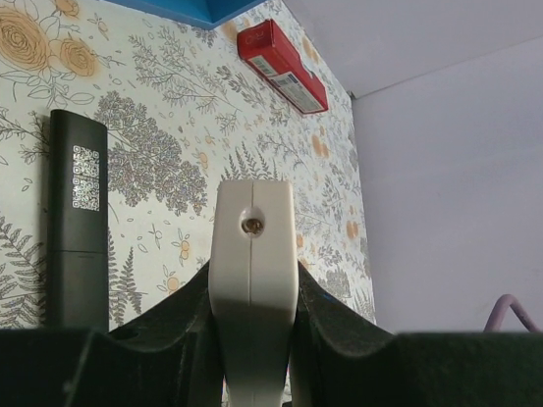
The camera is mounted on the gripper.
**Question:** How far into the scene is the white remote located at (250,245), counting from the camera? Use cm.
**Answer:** Estimated at 8.9 cm.

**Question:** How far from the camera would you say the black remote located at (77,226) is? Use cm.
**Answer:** Around 22.9 cm.

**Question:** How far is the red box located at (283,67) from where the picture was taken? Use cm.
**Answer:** Roughly 51.1 cm.

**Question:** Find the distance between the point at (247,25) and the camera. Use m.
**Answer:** The point at (247,25) sits about 0.531 m away.

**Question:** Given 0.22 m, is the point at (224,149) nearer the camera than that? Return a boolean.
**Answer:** False

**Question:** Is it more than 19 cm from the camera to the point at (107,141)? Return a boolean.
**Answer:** True

